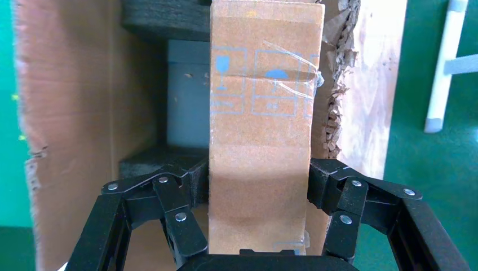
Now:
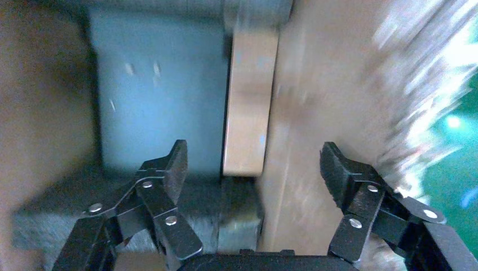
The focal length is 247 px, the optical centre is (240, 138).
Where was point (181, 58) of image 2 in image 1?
hidden
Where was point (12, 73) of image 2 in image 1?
[129, 76]
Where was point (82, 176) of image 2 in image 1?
[152, 148]
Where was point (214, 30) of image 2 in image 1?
hidden
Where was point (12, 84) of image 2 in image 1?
[128, 82]
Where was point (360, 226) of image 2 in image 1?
on the gripper
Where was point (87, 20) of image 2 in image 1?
[167, 45]
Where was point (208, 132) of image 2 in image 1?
hidden
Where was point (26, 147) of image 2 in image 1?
[130, 120]
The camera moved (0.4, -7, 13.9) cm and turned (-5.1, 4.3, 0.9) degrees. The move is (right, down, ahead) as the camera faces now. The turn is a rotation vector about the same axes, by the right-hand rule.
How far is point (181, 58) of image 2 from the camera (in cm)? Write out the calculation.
Match in image 1: hidden, so can't triangulate
Estimated depth ≈ 29.3 cm
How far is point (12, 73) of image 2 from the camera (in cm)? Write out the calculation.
Match in image 1: (129, 76)
Lens distortion: small
With the camera's turn undone = (129, 76) rotated by (5.1, -4.3, -0.9) degrees = (101, 51)
Disparity in x = 101 - 12 = 89 px
Pixels from centre = 101 - 240 = -139 px
Depth = (focal length * move right - pixels from centre * move ahead) / disparity = (247 * 0.4 - (-139) * 13.9) / 89 = (98.8 - (-1932.1)) / 89 = 2030.9 / 89 = 22.8 cm
